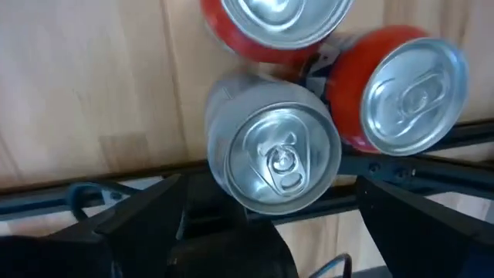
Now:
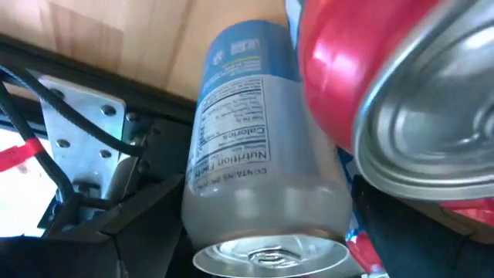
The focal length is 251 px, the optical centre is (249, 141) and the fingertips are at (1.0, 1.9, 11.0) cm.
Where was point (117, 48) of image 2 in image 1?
[145, 146]
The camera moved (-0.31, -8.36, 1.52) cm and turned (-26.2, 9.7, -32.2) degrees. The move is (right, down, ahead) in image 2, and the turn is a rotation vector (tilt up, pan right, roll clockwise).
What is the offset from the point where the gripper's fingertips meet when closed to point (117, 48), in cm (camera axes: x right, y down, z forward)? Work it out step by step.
Match in image 1: (145, 146)
Lens distortion: small
Without the rotation = (145, 146) rotated by (26.2, -9.7, 32.2) degrees = (124, -66)
Disparity in y = -66 - 48 = -114 px
Pixels from centre = -66 - 141 = -207 px
Depth = (focal length * move down - pixels from centre * move ahead) / disparity = (251 * (-8.36) - (-207) * 1.52) / (-114) = (-2098.36 - (-314.64)) / (-114) = -1783.72 / (-114) = 15.6 cm
Right of the camera ≈ -8.3 cm
Down from the camera ≈ -5.9 cm
Offset = (right, down, depth) - fingertips = (-8.3, -5.9, 15.6) - (1.0, 1.9, 11.0) = (-9.3, -7.8, 4.6) cm
Is that point where the fingertips would close? no
